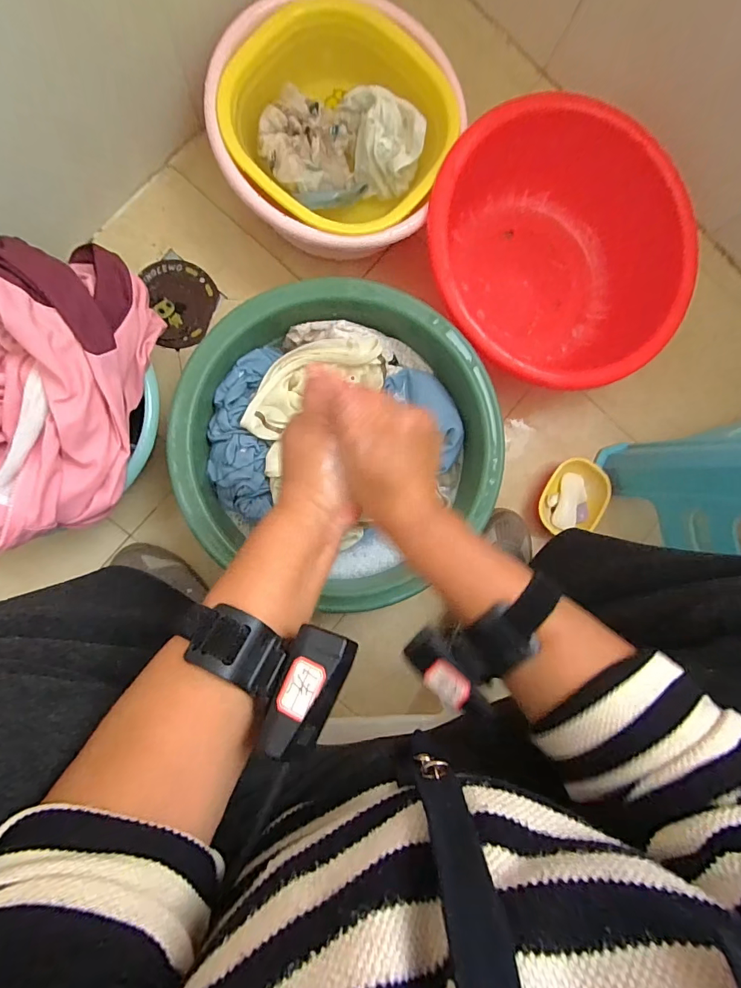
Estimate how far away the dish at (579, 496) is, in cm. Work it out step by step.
Opposite edges: (580, 457), (580, 529)
True size ≈ 10.8 cm
Size in pixels = 529 - 457 = 72 px
Focal length ≈ 430 px
Distance from the camera = focal length * true size / size in pixels = 430 * 10.8 / 72 = 64.5 cm
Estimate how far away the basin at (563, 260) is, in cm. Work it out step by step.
Opposite edges: (563, 92), (563, 389)
True size ≈ 41.2 cm
Size in pixels = 389 - 92 = 297 px
Distance from the camera = focal length * true size / size in pixels = 430 * 41.2 / 297 = 59.6 cm
